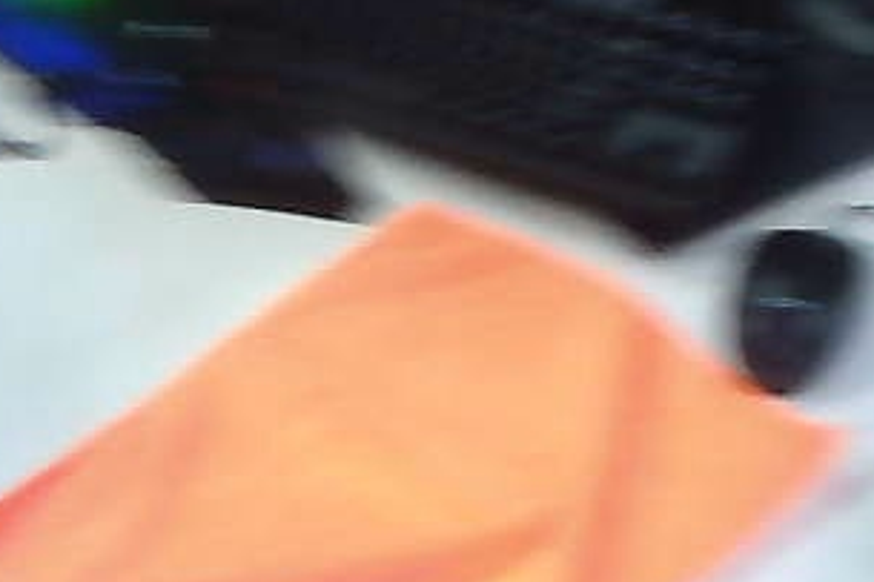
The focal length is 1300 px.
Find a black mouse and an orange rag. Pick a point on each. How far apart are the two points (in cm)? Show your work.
Black mouse: pixel (800, 291), depth ≈ 60.6 cm
Orange rag: pixel (373, 528), depth ≈ 56.4 cm
Difference in the image plane ≈ 21.9 cm
Depth difference = 60.6 − 56.4 = 4.2 cm
Distance = √(difference in the image plane² + depth difference²) = √(21.9² + 4.2²) = 22.3 cm
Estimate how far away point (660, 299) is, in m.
0.657
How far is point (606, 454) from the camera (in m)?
0.586
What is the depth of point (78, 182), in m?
0.750
